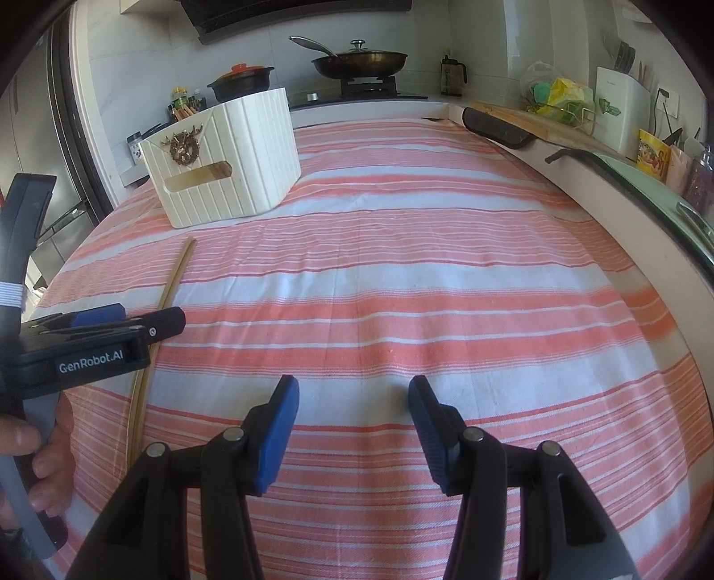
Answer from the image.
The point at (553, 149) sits 23.3cm from the camera.
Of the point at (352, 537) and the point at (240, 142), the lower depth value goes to the point at (352, 537).
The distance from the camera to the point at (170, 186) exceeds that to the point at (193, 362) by 9.1cm.
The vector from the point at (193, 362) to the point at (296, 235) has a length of 13.3cm.
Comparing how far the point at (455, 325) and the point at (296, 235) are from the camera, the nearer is the point at (455, 325).
